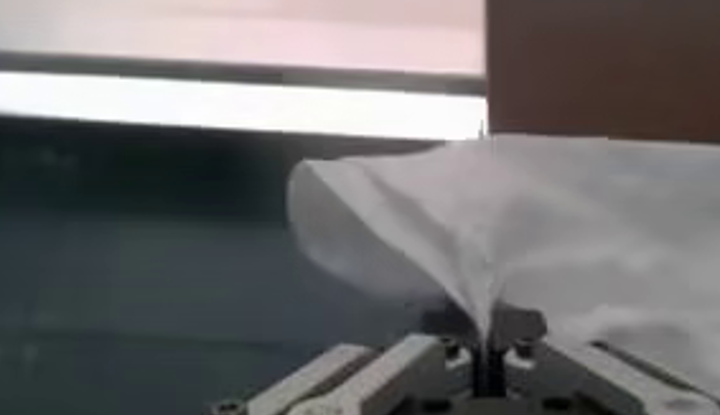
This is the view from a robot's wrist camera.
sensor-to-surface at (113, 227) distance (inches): 49.1
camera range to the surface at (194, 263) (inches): 47.6
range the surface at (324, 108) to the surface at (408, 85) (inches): 4.9
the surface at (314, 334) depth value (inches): 45.1
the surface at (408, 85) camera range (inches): 46.8
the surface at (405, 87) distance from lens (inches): 47.0
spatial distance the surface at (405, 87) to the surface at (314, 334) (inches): 14.3
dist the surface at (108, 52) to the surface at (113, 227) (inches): 10.0
